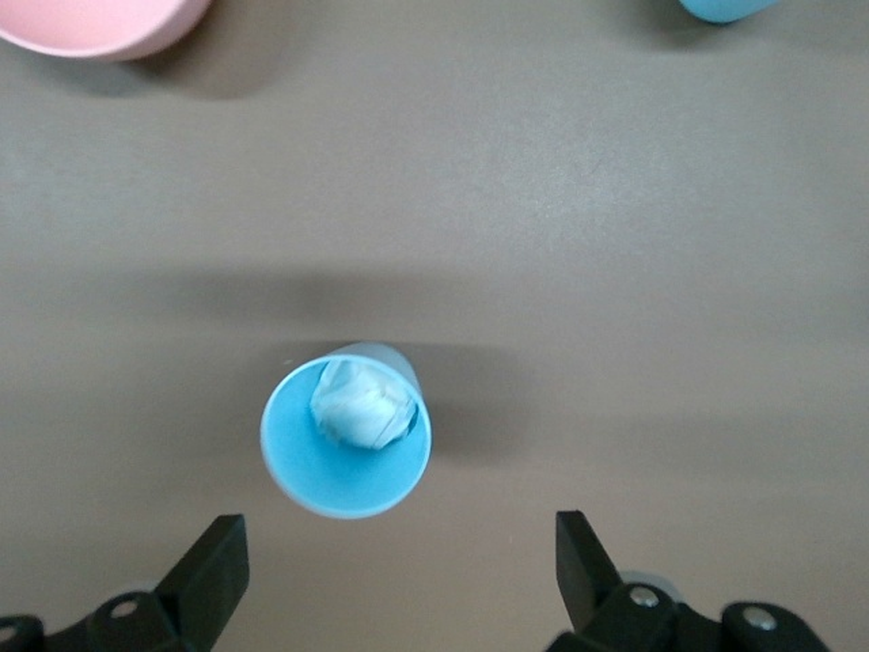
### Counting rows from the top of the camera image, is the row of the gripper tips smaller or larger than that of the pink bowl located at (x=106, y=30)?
Larger.

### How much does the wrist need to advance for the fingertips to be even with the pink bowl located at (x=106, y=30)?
0.129 meters.

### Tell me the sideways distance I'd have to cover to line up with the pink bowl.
Left by 0.158 meters.

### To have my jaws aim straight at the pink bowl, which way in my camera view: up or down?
Up.

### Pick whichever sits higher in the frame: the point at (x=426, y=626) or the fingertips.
The fingertips.

